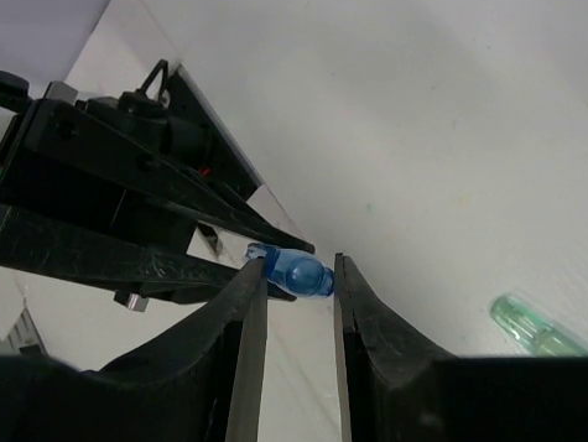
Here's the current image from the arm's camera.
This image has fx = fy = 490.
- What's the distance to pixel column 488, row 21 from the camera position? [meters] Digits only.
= 0.38
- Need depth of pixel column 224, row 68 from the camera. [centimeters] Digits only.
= 56
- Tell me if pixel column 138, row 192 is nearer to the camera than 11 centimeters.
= No
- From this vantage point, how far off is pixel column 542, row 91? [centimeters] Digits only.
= 36
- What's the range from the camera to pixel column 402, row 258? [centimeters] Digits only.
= 43
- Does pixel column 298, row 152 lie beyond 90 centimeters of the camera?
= No
